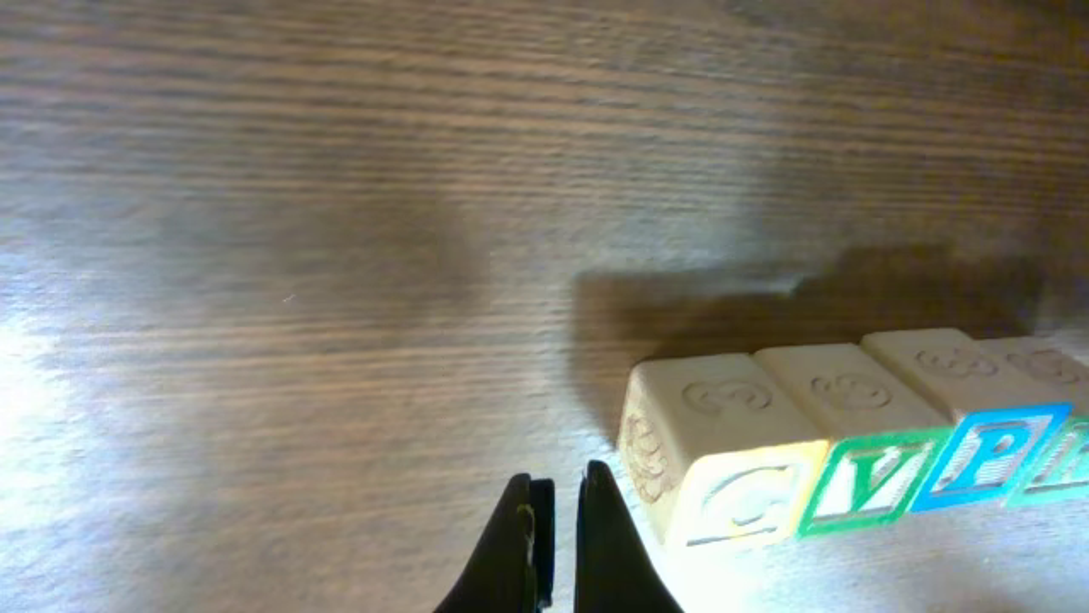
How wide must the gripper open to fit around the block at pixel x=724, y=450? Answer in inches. 1.7 in
